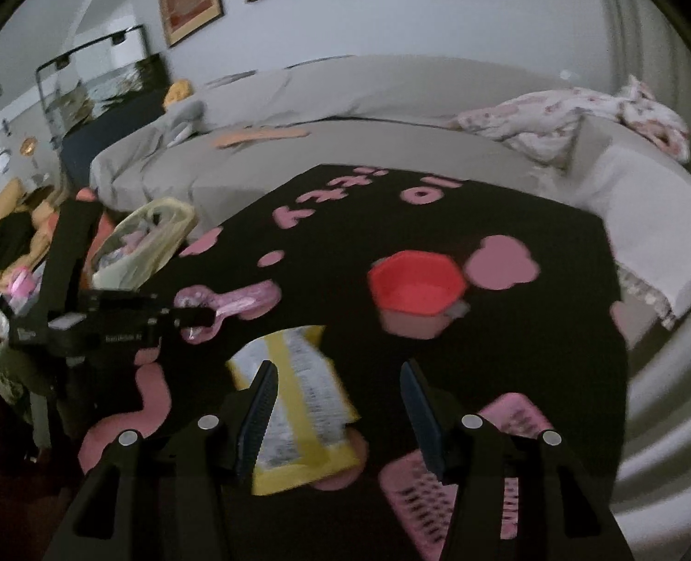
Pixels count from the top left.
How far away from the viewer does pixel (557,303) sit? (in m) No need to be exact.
0.20 meters.
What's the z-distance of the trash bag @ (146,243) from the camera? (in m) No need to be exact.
0.37 meters.
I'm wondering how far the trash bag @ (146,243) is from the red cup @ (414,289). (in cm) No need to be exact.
40 centimeters.
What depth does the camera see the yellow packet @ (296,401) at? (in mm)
153 millimeters.
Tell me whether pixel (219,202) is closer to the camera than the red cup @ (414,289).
No.
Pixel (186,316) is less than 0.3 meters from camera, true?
Yes.
